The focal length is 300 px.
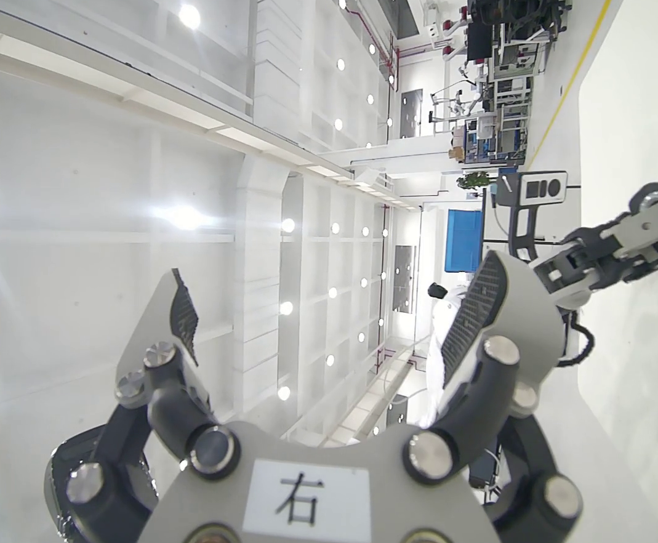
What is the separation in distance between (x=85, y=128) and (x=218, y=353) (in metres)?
2.877

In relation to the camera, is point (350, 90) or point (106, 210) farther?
point (350, 90)

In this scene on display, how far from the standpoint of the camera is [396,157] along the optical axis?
4.944 m

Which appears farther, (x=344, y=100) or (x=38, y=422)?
(x=344, y=100)

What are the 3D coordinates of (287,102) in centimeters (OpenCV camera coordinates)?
(-57.5, -230.1, 386.2)

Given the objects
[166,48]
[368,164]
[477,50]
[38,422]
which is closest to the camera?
[38,422]

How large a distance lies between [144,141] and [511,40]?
4.303 metres

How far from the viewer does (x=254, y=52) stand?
3586 mm

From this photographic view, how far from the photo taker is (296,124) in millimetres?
4029

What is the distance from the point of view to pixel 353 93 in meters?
5.087

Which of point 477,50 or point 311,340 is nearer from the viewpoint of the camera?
point 477,50

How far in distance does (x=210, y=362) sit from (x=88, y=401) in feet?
4.252

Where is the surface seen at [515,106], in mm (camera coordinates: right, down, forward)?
(2665, -2357, 4241)

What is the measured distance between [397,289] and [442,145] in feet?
9.291

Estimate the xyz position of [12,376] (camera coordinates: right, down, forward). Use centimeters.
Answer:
(-290.1, 98.6, 236.7)

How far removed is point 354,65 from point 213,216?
12.697ft

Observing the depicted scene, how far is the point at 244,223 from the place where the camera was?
12.270 ft

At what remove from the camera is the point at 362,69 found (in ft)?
17.114

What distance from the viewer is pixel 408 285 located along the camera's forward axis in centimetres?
606.5

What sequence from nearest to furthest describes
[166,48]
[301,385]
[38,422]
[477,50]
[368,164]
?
[38,422], [166,48], [477,50], [301,385], [368,164]

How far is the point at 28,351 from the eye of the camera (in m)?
2.439

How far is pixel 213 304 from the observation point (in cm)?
367.3

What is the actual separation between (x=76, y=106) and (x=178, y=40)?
4.493 feet
